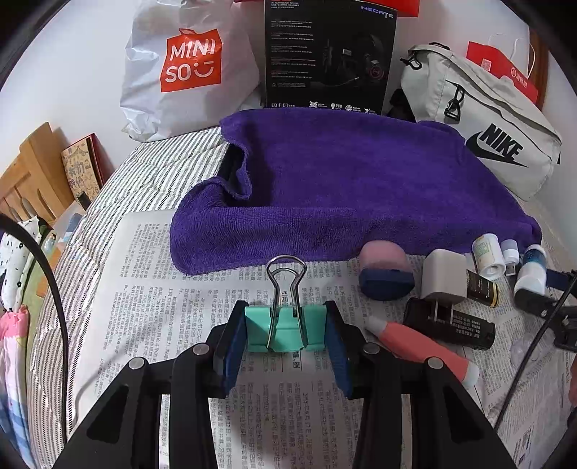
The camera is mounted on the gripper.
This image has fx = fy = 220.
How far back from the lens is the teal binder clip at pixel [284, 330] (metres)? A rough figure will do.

Approximately 0.11 metres

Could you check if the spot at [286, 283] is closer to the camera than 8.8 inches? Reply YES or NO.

YES

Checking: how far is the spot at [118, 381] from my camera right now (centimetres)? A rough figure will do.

Approximately 5 centimetres

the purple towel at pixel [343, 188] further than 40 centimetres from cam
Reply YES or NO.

NO

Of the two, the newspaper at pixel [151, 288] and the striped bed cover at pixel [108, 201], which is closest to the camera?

The newspaper

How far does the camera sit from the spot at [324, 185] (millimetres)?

Approximately 193 millimetres

